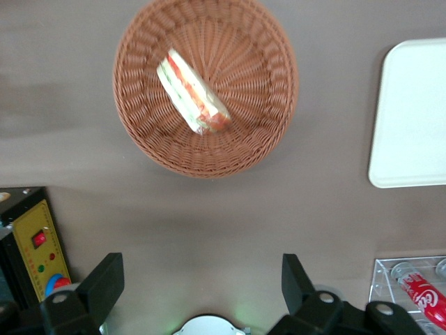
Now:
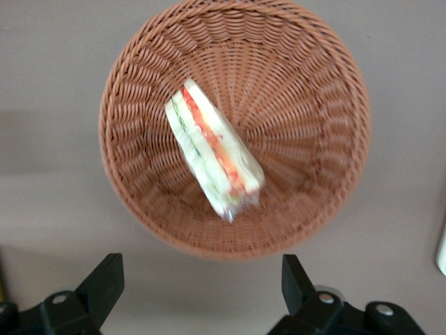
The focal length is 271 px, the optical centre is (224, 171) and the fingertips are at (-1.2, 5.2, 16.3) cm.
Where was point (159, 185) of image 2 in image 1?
[158, 129]
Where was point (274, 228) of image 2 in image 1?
[241, 153]
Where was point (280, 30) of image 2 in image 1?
[230, 9]
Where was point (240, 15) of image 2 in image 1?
[202, 1]
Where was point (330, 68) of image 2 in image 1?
[266, 34]
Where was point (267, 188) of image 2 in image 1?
[235, 125]
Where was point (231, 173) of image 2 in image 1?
[200, 105]
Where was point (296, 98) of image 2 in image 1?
[248, 58]
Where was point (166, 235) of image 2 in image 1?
[165, 162]
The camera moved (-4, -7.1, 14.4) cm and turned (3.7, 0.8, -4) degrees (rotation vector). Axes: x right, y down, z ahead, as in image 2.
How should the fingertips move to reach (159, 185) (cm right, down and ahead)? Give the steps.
Same point in image 1: (158, 129)
Lens distortion: small
Corrected for the turn = (158, 129) rotated by (-3.7, -0.8, 4) degrees = (157, 142)
Shift in y = 142 - 185 = -43 px
Pixels from centre = 142 - 171 = -29 px
Depth = (focal length * move down - pixels from centre * move ahead) / shift = (271 * (-7.1) - (-29) * 14.4) / (-43) = (-1924.1 - (-417.6)) / (-43) = -1506.5 / (-43) = 35.0 cm
Right of the camera: about -8.5 cm
Down from the camera: about 1.9 cm
Offset = (right, down, depth) - fingertips = (-8.5, 1.9, 35.0) - (-1.2, 5.2, 16.3) = (-7.3, -3.3, 18.7) cm
Is that point where the fingertips would close? no
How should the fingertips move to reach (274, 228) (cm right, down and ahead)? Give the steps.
Same point in image 1: (241, 153)
Lens distortion: small
Corrected for the turn = (241, 153) rotated by (-3.7, -0.8, 4) degrees = (238, 172)
Shift in y = 172 - 228 = -56 px
Pixels from centre = 172 - 171 = 1 px
Depth = (focal length * move down - pixels from centre * move ahead) / shift = (271 * (-7.1) - 1 * 14.4) / (-56) = (-1924.1 - 14.4) / (-56) = -1938.5 / (-56) = 34.6 cm
Right of the camera = (x - centre x) * depth / focal length = (274 - 224) * 34.6 / 271 = 6.4 cm
Down from the camera = (y - centre y) * depth / focal length = (228 - 171) * 34.6 / 271 = 7.3 cm
Offset = (right, down, depth) - fingertips = (6.4, 7.3, 34.6) - (-1.2, 5.2, 16.3) = (7.6, 2.1, 18.3) cm
Is that point where the fingertips would close? no
